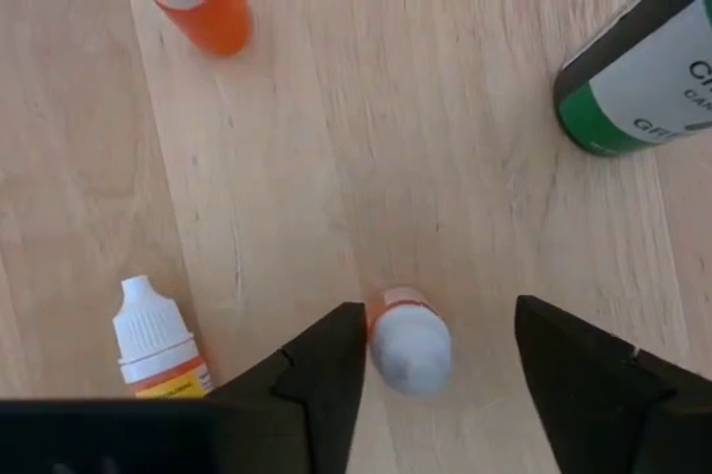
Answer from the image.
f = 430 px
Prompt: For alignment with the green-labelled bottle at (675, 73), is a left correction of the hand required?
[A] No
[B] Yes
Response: [A] No

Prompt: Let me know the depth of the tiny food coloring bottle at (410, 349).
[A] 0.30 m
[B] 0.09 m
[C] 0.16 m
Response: [B] 0.09 m

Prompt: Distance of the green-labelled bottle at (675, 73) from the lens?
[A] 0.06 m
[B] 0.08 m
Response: [B] 0.08 m

